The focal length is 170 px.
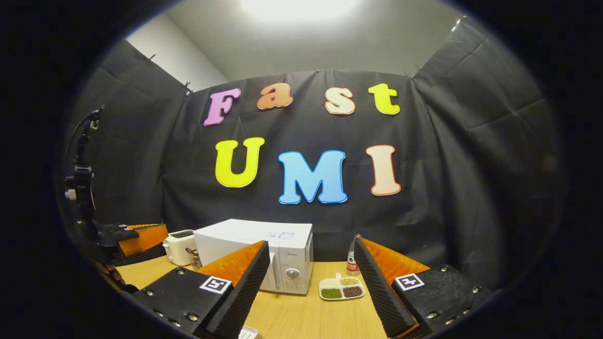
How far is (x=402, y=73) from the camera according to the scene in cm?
96.8

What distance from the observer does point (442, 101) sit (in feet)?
2.05

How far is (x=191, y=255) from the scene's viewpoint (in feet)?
1.65

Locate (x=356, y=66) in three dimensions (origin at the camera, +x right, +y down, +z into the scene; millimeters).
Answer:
(816, -1821, 2045)

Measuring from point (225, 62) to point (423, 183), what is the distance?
9.785 ft

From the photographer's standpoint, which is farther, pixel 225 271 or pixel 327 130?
pixel 327 130

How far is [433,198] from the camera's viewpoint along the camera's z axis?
699 millimetres

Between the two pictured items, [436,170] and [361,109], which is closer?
[436,170]

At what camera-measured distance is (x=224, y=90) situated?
108.2cm

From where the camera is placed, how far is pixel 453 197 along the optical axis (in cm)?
57.7

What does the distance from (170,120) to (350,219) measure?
1.50 meters

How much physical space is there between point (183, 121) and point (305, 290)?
1.41 m

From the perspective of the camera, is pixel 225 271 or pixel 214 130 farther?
pixel 214 130

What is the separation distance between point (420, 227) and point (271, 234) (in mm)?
780

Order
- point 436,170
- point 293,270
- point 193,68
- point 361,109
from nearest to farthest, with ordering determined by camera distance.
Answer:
point 293,270 < point 436,170 < point 361,109 < point 193,68

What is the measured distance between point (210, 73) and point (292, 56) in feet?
4.24

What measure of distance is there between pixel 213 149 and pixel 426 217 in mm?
1346

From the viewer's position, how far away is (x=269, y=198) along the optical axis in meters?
0.87

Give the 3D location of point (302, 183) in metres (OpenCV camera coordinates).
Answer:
(0.007, 0.082, 0.871)

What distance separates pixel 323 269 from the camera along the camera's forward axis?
0.62 meters

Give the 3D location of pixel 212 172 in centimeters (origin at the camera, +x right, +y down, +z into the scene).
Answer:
(-54.4, 1.8, 92.4)

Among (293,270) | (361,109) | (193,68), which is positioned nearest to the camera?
(293,270)

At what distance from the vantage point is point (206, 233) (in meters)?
0.48
